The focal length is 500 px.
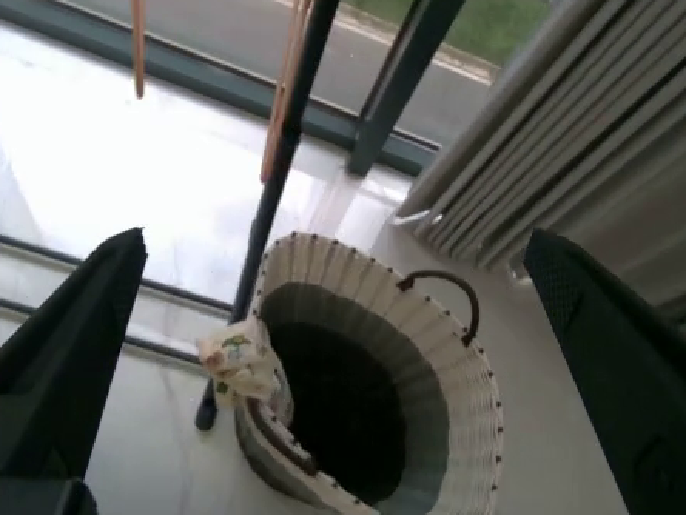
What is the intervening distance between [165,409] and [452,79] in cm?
108.9

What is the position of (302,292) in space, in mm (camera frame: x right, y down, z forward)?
(-79, 69, 989)

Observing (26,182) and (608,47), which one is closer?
(608,47)

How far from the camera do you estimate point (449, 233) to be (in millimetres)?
1438

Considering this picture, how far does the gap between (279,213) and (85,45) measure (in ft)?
2.53

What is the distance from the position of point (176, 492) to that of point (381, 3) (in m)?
1.23

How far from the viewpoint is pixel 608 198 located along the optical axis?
1222 millimetres

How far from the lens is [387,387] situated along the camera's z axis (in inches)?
42.52

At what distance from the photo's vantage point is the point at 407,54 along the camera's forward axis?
1153 millimetres

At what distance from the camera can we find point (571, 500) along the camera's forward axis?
129.6cm

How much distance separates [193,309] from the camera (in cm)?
119.2

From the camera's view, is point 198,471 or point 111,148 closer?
point 198,471

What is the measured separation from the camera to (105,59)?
1424 millimetres

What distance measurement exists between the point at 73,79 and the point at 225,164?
0.51m

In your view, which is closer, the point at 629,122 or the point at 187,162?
the point at 629,122

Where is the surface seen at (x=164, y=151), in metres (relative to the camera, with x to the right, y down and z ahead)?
(-0.497, -0.295, 1.354)

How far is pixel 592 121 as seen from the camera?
3.510ft

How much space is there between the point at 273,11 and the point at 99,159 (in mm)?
610

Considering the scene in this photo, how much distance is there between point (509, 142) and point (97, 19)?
3.971ft

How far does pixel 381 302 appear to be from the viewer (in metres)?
0.93

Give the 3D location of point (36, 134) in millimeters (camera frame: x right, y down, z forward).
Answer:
(-814, -327, 1252)
